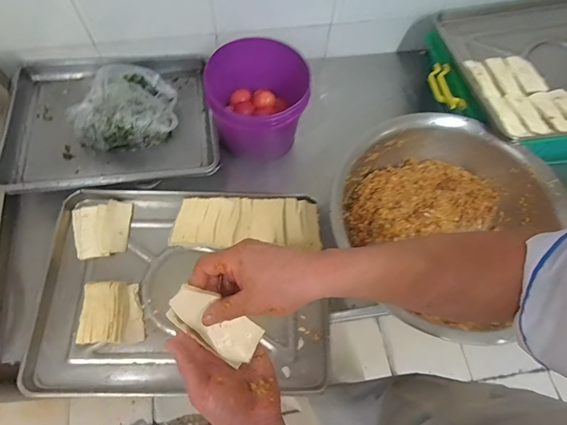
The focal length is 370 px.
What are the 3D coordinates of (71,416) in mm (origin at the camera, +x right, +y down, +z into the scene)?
(-751, 722, 1276)

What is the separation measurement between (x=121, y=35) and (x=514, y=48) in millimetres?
1030

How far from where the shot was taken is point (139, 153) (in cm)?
87.4

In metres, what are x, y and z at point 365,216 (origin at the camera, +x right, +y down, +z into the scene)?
(0.173, 0.008, 0.780)

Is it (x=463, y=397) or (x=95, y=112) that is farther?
(x=95, y=112)

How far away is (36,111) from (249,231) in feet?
2.01

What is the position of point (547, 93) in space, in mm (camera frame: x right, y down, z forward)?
(613, -278, 868)

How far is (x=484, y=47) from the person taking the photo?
3.203 ft

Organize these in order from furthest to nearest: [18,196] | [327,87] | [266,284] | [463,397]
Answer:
[327,87] → [18,196] → [463,397] → [266,284]

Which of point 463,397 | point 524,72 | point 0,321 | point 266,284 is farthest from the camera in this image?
point 524,72

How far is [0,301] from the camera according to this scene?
72.2cm

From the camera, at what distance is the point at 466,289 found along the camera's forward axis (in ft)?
1.25

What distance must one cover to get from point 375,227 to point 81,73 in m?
0.88

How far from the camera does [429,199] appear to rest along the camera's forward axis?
0.79 m

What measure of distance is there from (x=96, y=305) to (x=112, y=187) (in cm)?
26.5

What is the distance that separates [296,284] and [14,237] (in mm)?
725

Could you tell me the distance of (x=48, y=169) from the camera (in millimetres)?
829

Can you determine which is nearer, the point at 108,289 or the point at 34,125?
the point at 108,289

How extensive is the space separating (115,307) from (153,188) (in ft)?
0.92

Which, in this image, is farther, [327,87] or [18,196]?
[327,87]

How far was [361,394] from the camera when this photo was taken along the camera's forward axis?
0.81 metres

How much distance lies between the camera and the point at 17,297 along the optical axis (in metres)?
0.75

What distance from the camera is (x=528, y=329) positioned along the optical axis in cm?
34.8
